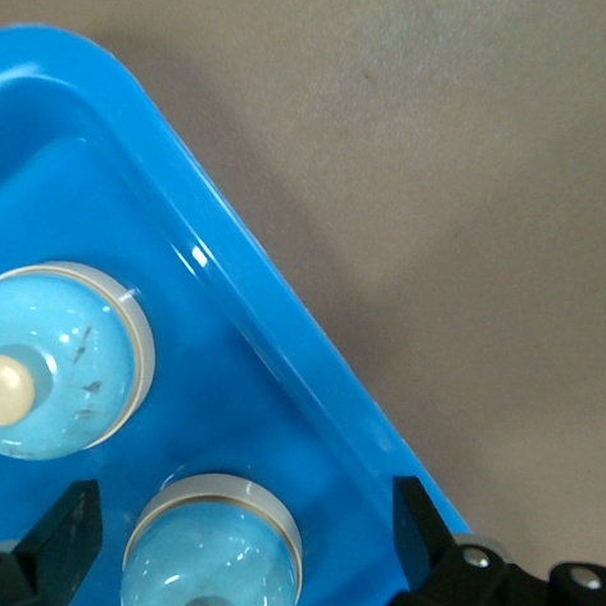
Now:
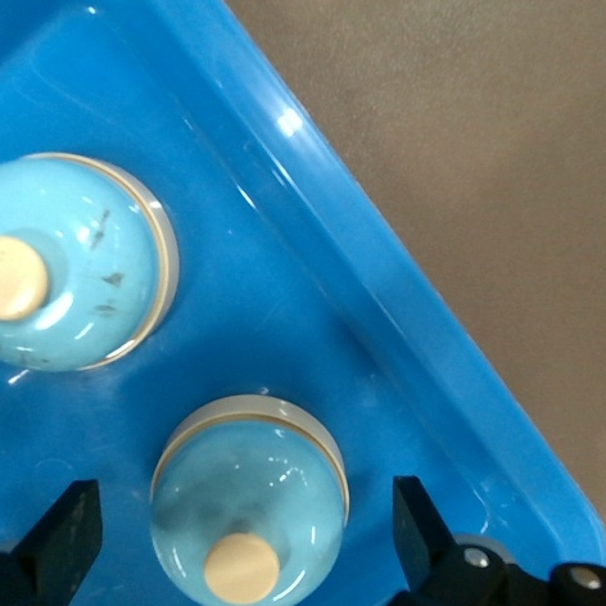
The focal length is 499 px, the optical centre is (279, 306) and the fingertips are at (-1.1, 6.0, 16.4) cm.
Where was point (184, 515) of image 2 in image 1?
[150, 587]
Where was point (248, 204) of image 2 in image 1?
[212, 302]
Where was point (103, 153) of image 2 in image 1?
[88, 258]
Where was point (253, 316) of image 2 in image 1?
[219, 403]
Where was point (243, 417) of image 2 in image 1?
[208, 498]
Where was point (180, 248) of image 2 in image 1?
[156, 343]
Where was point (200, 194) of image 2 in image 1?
[173, 295]
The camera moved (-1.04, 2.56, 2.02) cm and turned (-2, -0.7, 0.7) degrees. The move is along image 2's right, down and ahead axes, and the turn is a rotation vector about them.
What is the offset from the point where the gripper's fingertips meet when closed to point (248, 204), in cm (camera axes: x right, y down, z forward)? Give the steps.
In image 1: (212, 302)
Lens distortion: small
Without the rotation = (212, 302) rotated by (2, 0.7, -0.7) degrees = (218, 285)
Parallax in y = 285 − 204 = 81 px
Pixels from centre = 285 − 306 = -21 px
Depth = (focal length × move down − pixels from centre × move ahead) ÷ parallax = (499 × 2.56 − (-21) × 2.02) ÷ 81 = (1277.44 − (-42.42)) ÷ 81 = 1319.86 ÷ 81 = 16.3 cm
Right of the camera = (x − centre x) × depth ÷ focal length = (248 − 279) × 16.3 ÷ 499 = -1.0 cm
Down from the camera = (y − centre y) × depth ÷ focal length = (204 − 306) × 16.3 ÷ 499 = -3.3 cm
Offset = (right, down, depth) − fingertips = (-1.0, -3.3, 16.3) − (-1.1, 6.0, 16.4) = (0.1, -9.3, -0.1) cm
Between the fingers? no
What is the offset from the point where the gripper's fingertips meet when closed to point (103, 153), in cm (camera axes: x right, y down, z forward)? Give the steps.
In image 1: (88, 258)
Lens distortion: small
Without the rotation = (88, 258) rotated by (2, 0.7, -0.7) degrees = (94, 243)
Parallax in y = 243 − 153 = 90 px
Pixels from centre = 243 − 306 = -63 px
Depth = (focal length × move down − pixels from centre × move ahead) ÷ parallax = (499 × 2.56 − (-63) × 2.02) ÷ 90 = (1277.44 − (-127.26)) ÷ 90 = 1404.7 ÷ 90 = 15.6 cm
Right of the camera = (x − centre x) × depth ÷ focal length = (103 − 279) × 15.6 ÷ 499 = -5.5 cm
Down from the camera = (y − centre y) × depth ÷ focal length = (153 − 306) × 15.6 ÷ 499 = -4.8 cm
Offset = (right, down, depth) − fingertips = (-5.5, -4.8, 15.6) − (-1.1, 6.0, 16.4) = (-4.4, -10.8, -0.8) cm
Between the fingers? no
